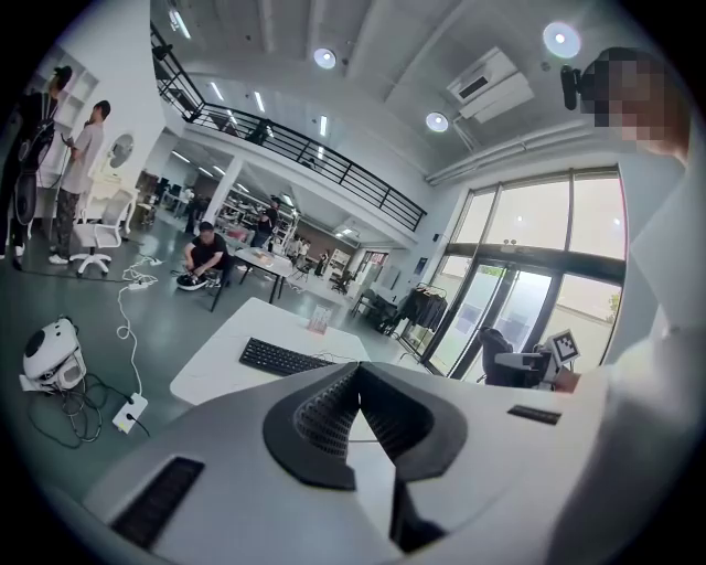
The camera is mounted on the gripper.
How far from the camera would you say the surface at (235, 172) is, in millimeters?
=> about 3276 millimeters
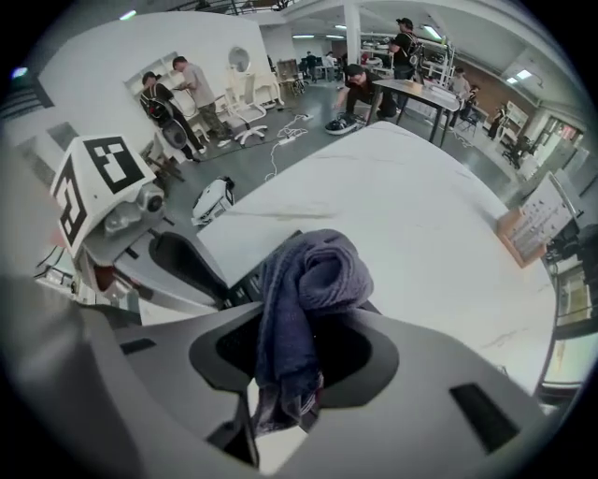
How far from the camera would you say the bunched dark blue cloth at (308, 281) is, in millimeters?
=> about 92 millimeters
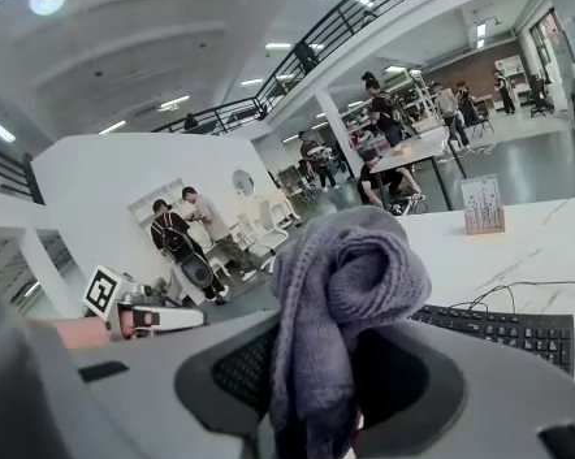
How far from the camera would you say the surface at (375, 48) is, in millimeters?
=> about 2491 millimeters
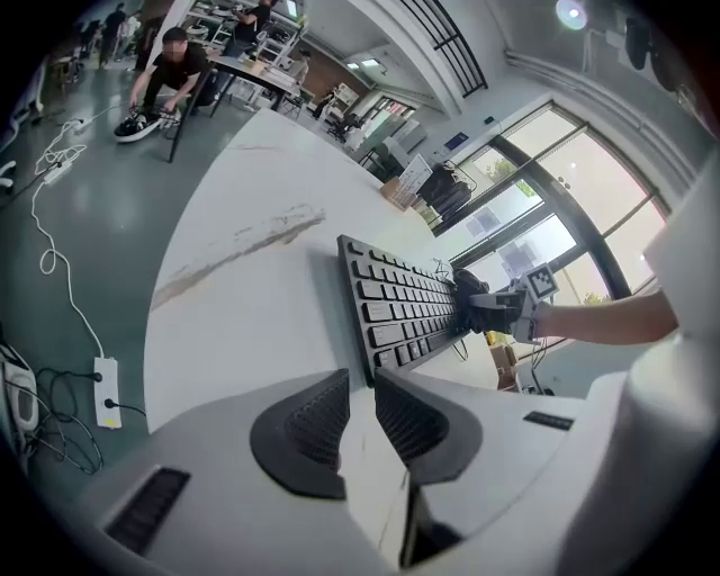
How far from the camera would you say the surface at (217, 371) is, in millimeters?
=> about 61 millimeters
